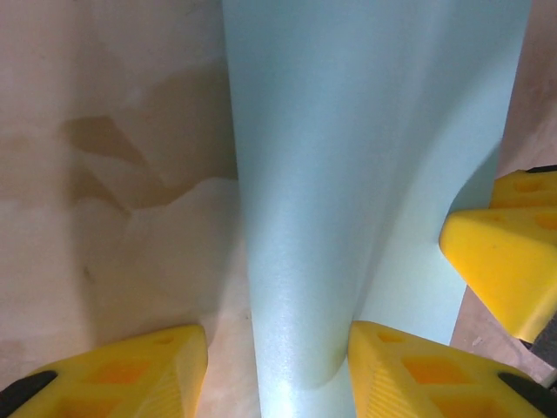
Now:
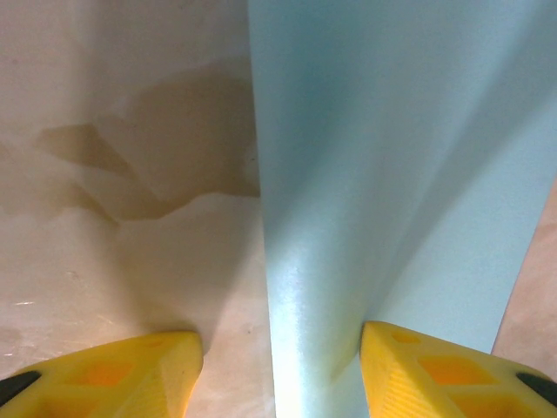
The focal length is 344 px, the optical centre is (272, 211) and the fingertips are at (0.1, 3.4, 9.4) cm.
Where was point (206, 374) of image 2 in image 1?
[211, 369]
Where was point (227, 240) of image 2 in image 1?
[224, 226]
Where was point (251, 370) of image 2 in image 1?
[250, 360]
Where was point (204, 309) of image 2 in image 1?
[206, 299]
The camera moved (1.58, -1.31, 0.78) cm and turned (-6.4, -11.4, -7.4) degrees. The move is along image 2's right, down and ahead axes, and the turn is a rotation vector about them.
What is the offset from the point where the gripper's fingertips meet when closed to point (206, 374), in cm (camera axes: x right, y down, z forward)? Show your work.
Same point in image 1: (211, 369)
Lens distortion: small
Corrected for the turn = (211, 369) rotated by (6.4, 11.4, 7.4) degrees = (265, 318)
Disparity in x = 265 − 206 = 59 px
Pixels from centre = 265 − 272 = -7 px
Depth = (focal length × move right − pixels from centre × move ahead) ÷ disparity = (344 × 1.58 − (-7) × 0.78) ÷ 59 = (543.52 − (-5.46)) ÷ 59 = 548.98 ÷ 59 = 9.3 cm
Right of the camera = (x − centre x) × depth ÷ focal length = (206 − 272) × 9.3 ÷ 344 = -1.8 cm
Down from the camera = (y − centre y) × depth ÷ focal length = (374 − 211) × 9.3 ÷ 344 = 4.4 cm
Offset = (right, down, depth) − fingertips = (-1.8, 4.4, 9.3) − (0.1, 3.4, 9.4) = (-1.9, 1.0, -0.1) cm
Between the fingers? yes
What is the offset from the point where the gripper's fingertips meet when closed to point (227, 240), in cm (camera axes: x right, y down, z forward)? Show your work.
Same point in image 1: (224, 226)
Lens distortion: small
Corrected for the turn = (224, 226) rotated by (6.4, 11.4, 7.4) degrees = (294, 186)
Disparity in x = 294 − 227 = 67 px
Pixels from centre = 294 − 272 = 22 px
Depth = (focal length × move right − pixels from centre × move ahead) ÷ disparity = (344 × 1.58 − 22 × 0.78) ÷ 67 = (543.52 − 17.16) ÷ 67 = 526.36 ÷ 67 = 7.9 cm
Right of the camera = (x − centre x) × depth ÷ focal length = (227 − 272) × 7.9 ÷ 344 = -1.0 cm
Down from the camera = (y − centre y) × depth ÷ focal length = (240 − 211) × 7.9 ÷ 344 = 0.7 cm
Offset = (right, down, depth) − fingertips = (-1.0, 0.7, 7.9) − (0.1, 3.4, 9.4) = (-1.1, -2.7, -1.5) cm
Between the fingers? no
